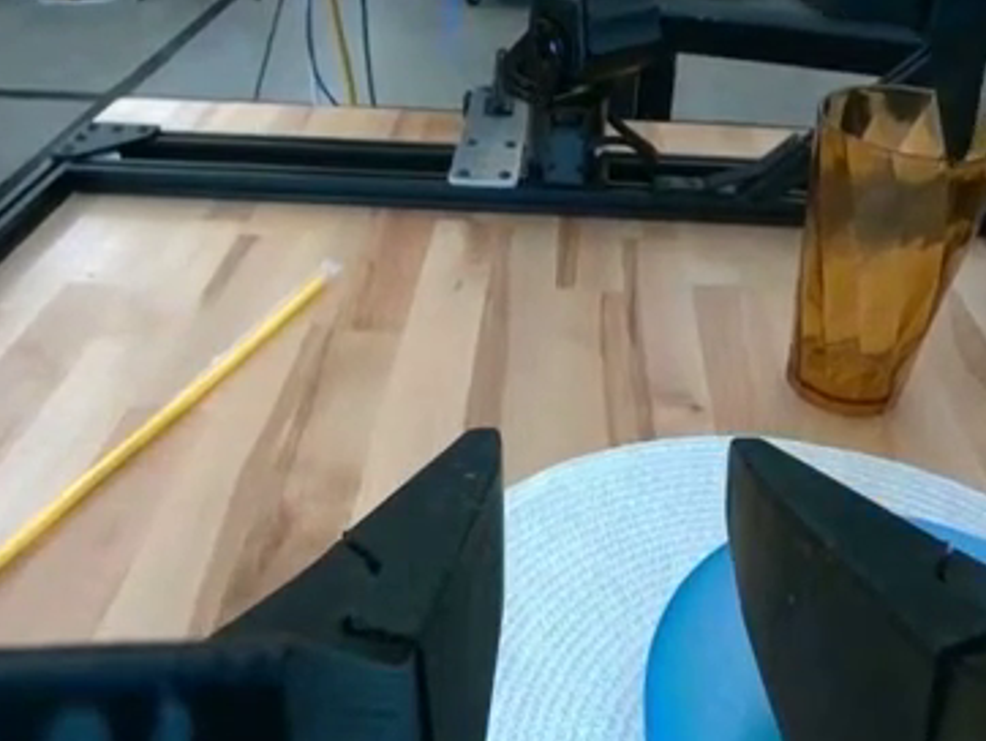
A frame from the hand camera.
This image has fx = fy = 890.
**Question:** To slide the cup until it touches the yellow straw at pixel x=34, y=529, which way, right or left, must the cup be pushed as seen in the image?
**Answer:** left

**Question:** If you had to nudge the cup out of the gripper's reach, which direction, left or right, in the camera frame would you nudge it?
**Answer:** right

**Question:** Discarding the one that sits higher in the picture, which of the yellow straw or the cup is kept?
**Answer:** the yellow straw

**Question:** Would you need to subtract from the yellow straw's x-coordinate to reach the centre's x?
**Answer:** no

